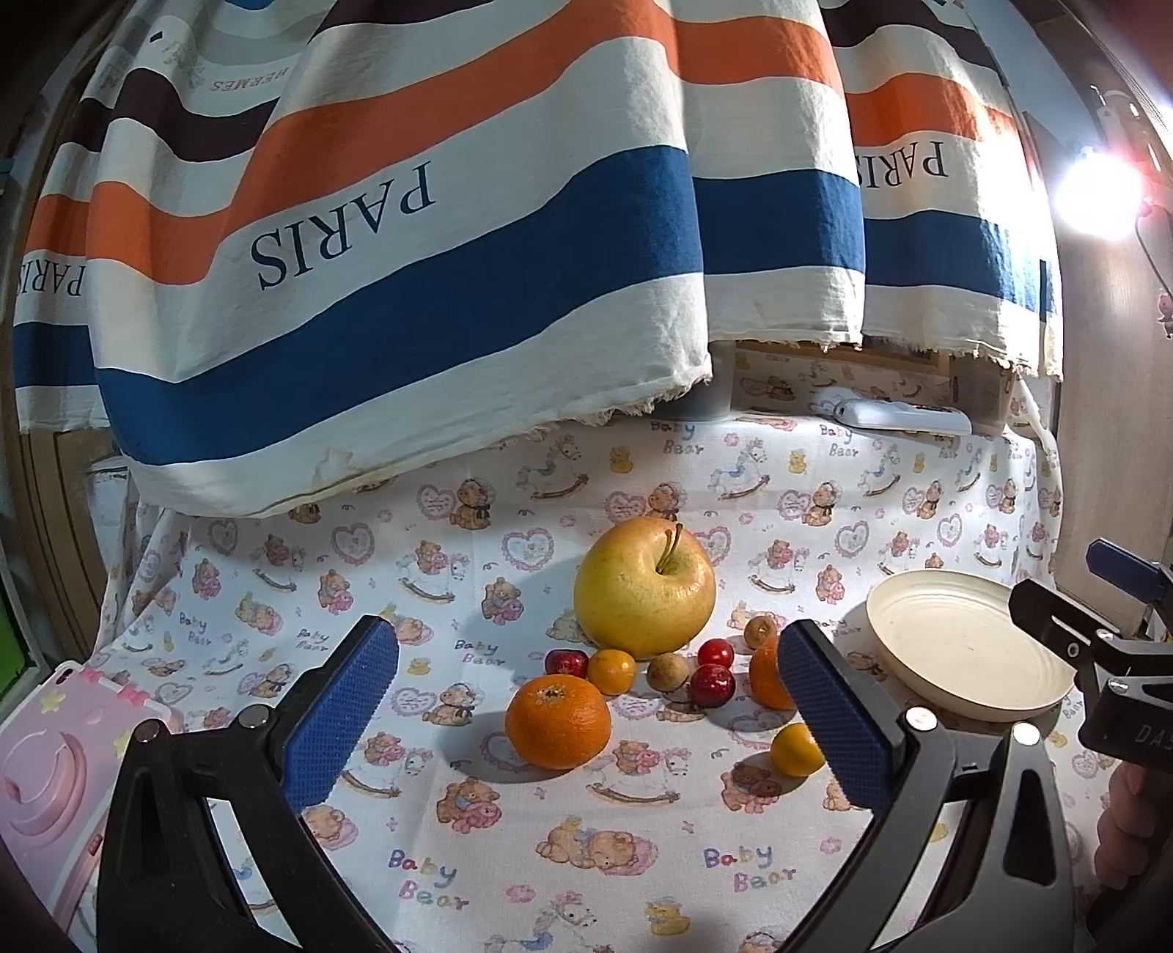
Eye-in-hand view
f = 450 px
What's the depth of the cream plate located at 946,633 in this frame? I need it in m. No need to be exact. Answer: around 0.25 metres
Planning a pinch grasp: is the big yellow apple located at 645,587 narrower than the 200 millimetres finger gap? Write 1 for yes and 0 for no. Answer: 1
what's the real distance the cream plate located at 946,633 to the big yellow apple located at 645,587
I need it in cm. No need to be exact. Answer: around 25 centimetres
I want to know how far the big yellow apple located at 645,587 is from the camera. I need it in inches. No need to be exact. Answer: around 10 inches
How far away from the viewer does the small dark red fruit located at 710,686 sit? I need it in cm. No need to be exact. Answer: around 23 centimetres
